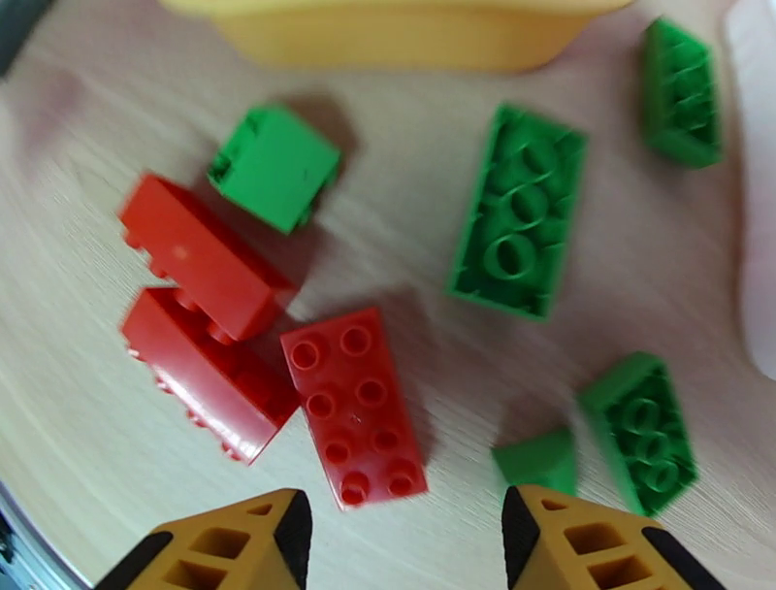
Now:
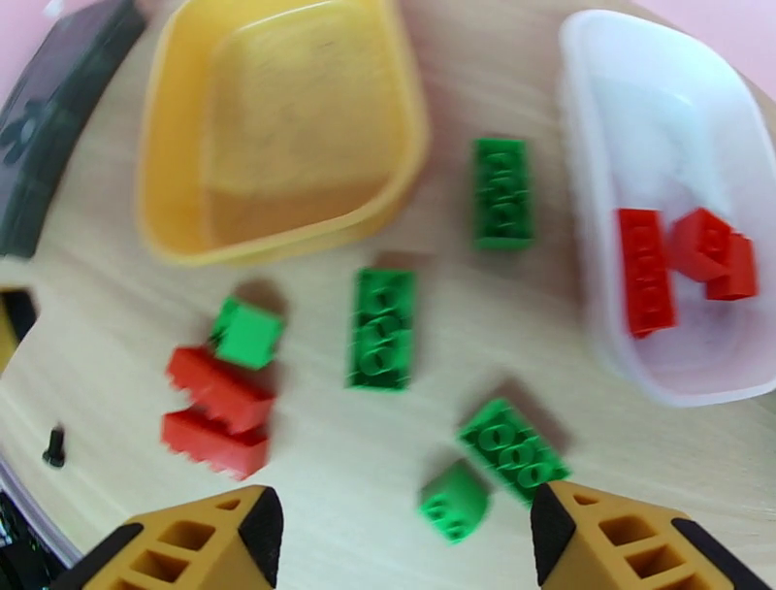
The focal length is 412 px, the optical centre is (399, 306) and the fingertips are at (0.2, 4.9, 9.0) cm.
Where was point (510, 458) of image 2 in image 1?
[646, 448]
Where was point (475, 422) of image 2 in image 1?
[620, 389]
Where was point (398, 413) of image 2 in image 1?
[497, 347]
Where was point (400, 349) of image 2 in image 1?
[544, 248]
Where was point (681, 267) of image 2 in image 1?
out of view
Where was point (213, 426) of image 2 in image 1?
[188, 321]
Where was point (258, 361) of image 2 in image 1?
[290, 217]
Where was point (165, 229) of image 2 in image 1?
out of view
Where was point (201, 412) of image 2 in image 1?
[174, 296]
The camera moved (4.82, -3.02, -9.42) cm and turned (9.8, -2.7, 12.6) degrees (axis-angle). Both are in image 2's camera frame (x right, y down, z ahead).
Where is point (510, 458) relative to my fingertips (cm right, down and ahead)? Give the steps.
Match in image 1: (646, 448)
Lens distortion: too large to triangulate
Estimated depth ~ 20.4 cm
Right of the camera ~ 6.0 cm
Down from the camera ~ 8.2 cm
From the fingertips = (right, down, depth) - fingertips = (6.0, 8.2, 20.4) - (0.2, 4.9, 9.0) = (5.8, 3.3, 11.4) cm
Between the fingers? no
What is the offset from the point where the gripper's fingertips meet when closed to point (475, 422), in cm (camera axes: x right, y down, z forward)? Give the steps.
Match in image 1: (620, 389)
Lens distortion: too large to triangulate
Estimated depth ~ 20.6 cm
Right of the camera ~ 4.0 cm
Down from the camera ~ 6.1 cm
From the fingertips = (right, down, depth) - fingertips = (4.0, 6.1, 20.6) - (0.2, 4.9, 9.0) = (3.8, 1.2, 11.6) cm
Between the fingers? no
